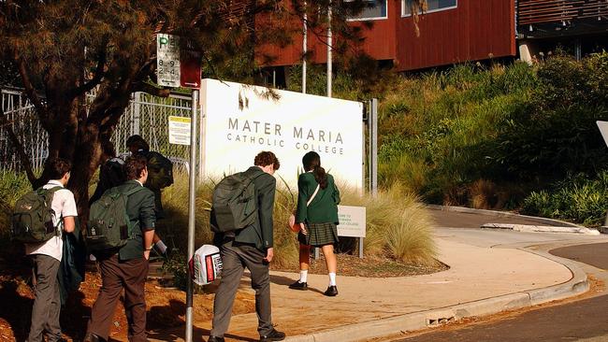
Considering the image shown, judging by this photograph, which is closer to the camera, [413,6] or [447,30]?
[413,6]

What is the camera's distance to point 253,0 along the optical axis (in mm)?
9891

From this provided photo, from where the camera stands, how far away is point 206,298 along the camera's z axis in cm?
1062

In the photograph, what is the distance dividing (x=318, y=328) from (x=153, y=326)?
1635 mm

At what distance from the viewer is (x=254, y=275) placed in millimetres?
8648

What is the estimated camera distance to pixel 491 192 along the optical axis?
87.8ft

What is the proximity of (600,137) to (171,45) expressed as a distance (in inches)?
769

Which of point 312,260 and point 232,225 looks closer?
point 232,225

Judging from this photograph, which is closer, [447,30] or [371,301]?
[371,301]

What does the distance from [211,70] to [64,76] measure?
210 centimetres

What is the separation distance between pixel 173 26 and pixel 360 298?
13.7 feet

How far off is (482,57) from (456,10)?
6.23ft

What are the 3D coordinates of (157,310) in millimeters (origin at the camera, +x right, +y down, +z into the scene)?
(-1481, 1415, 9930)

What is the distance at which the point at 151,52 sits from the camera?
9.64 metres

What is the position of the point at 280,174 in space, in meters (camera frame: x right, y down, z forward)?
(-0.39, 0.05, 16.03)

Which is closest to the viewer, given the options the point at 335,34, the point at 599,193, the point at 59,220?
the point at 59,220

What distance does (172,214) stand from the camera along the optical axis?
45.3 feet

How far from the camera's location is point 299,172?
16.3 m

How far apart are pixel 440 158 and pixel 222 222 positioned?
2192 centimetres

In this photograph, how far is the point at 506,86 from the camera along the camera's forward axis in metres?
32.9

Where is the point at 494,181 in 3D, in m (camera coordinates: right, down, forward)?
(5.33, 0.30, 27.45)

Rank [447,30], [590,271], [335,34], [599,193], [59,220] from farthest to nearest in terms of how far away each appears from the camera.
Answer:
[447,30] → [599,193] → [590,271] → [335,34] → [59,220]

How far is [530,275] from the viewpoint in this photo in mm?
13492
